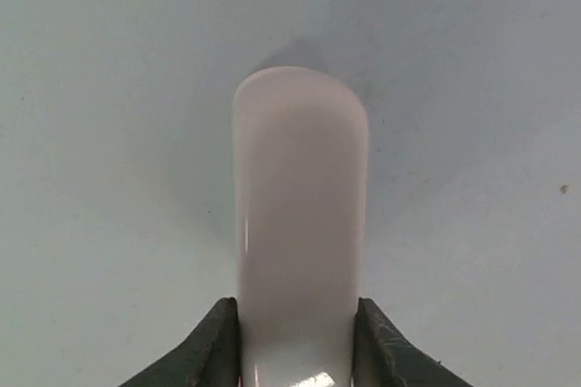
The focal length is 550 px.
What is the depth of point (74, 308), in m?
0.16
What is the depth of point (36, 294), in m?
0.16
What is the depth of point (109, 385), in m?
0.17
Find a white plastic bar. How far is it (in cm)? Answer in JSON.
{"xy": [298, 110], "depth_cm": 10.5}
